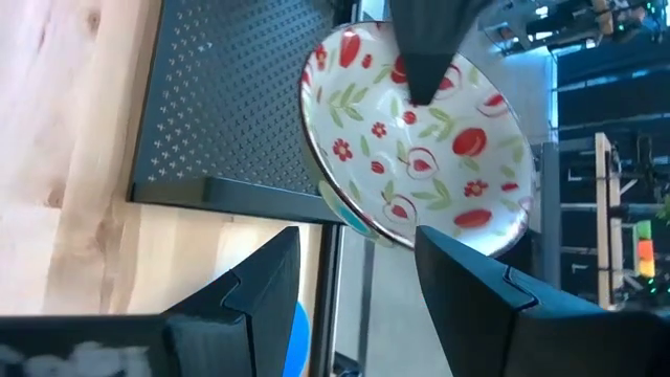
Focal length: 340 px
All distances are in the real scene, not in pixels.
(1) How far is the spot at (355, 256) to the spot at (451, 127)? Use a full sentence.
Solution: The distance separating the spot at (355, 256) and the spot at (451, 127) is roughly 158.6 centimeters.
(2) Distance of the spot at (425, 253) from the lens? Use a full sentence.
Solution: The distance from the camera to the spot at (425, 253) is 9.8 centimeters.
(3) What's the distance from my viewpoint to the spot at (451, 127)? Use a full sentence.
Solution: In camera coordinates, the spot at (451, 127) has a depth of 19.3 centimeters.
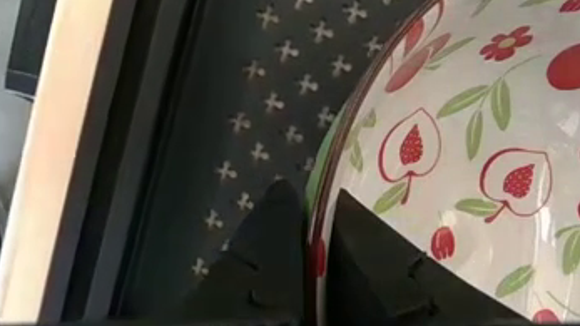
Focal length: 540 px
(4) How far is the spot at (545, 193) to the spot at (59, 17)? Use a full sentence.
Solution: The distance separating the spot at (545, 193) and the spot at (59, 17) is roughly 14.7 centimeters.
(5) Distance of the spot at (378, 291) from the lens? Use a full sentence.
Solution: The distance from the camera to the spot at (378, 291) is 6.8 centimeters.
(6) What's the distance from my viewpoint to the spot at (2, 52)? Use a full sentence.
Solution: In camera coordinates, the spot at (2, 52) has a depth of 96.1 centimeters.
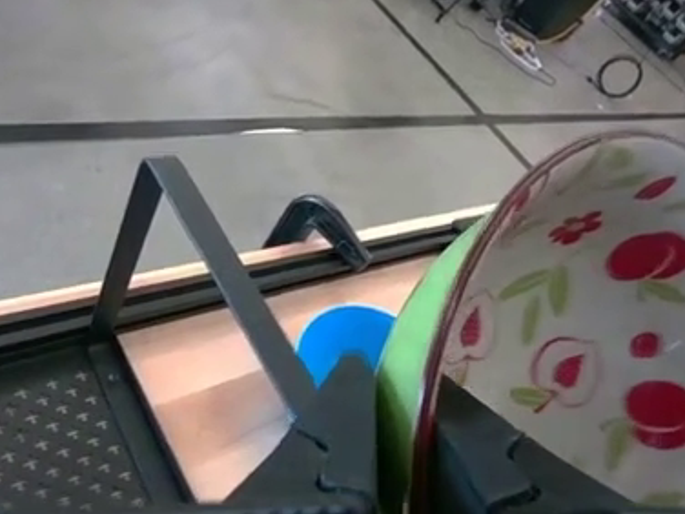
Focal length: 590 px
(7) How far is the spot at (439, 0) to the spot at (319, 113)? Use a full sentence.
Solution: The distance separating the spot at (439, 0) and the spot at (319, 113) is roughly 198.5 centimeters.
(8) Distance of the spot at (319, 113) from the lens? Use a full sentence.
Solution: The distance from the camera to the spot at (319, 113) is 233.1 centimeters.
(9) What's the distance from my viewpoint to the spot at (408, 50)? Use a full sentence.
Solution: In camera coordinates, the spot at (408, 50) has a depth of 316.6 centimeters.
